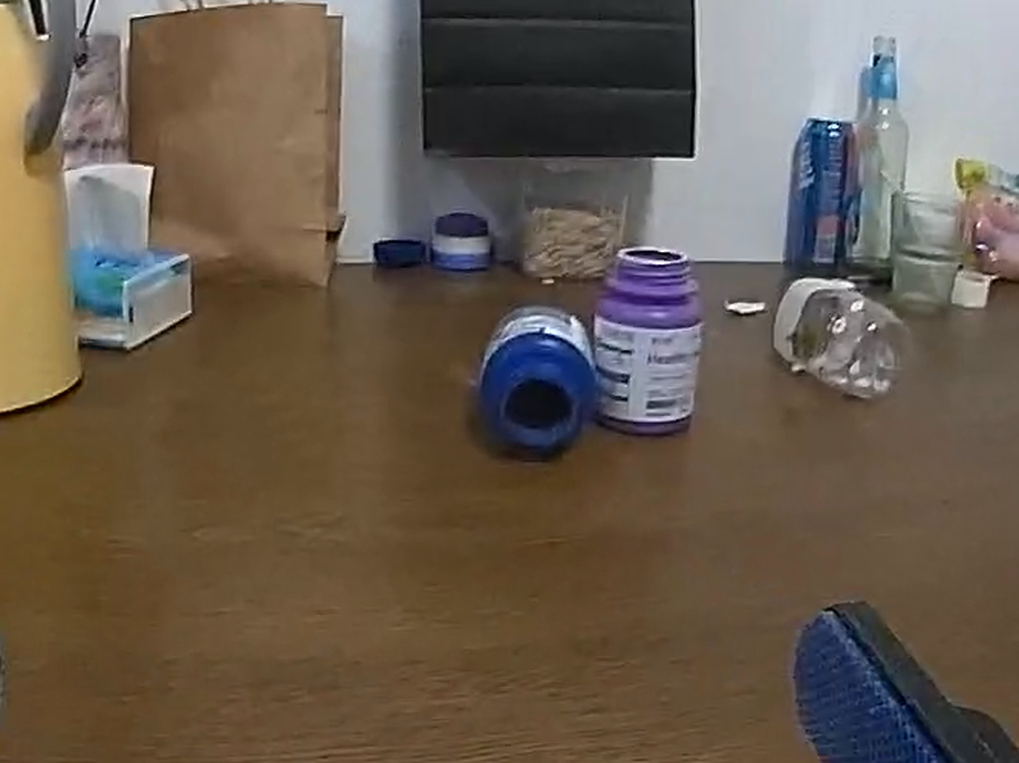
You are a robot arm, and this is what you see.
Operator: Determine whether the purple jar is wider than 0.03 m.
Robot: Yes.
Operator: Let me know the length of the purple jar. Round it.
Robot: 0.10 m.
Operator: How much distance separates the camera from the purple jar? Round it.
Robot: 0.51 m.
